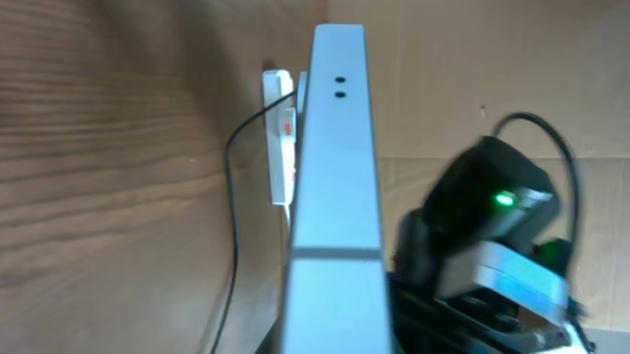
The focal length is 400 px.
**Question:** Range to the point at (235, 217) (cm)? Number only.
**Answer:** 50.7

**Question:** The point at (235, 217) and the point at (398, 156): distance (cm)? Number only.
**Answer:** 59.9

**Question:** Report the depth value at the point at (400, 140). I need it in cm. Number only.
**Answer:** 99.8

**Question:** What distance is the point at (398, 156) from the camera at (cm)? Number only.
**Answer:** 100.6

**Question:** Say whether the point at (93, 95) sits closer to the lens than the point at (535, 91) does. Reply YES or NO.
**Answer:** YES

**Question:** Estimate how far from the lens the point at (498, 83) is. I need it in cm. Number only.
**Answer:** 90.2

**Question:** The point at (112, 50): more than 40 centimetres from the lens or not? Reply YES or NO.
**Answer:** NO

